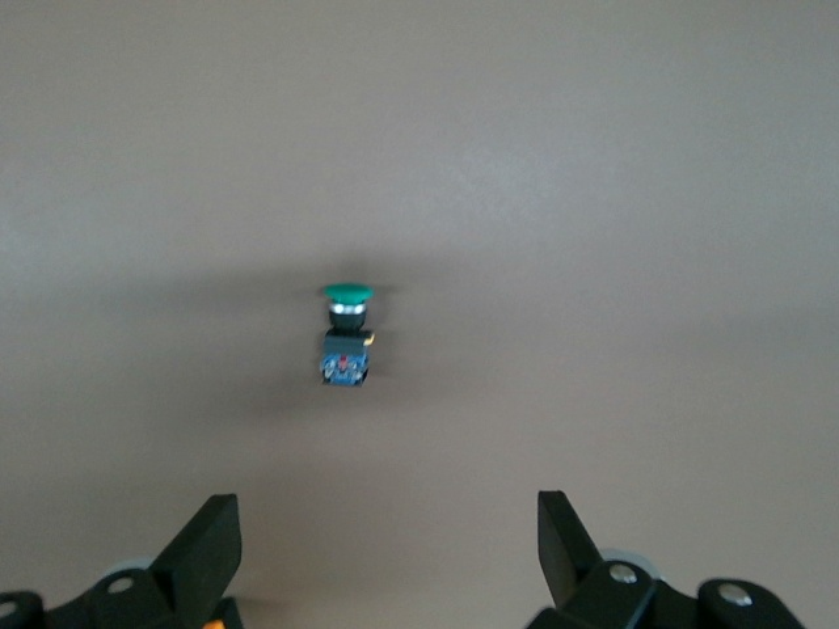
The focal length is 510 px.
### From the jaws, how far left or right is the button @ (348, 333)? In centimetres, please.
left 4.6 centimetres

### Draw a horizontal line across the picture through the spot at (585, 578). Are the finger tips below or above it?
above

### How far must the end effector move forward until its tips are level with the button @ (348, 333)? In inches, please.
9.7 inches

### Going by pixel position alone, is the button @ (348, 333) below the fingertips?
no

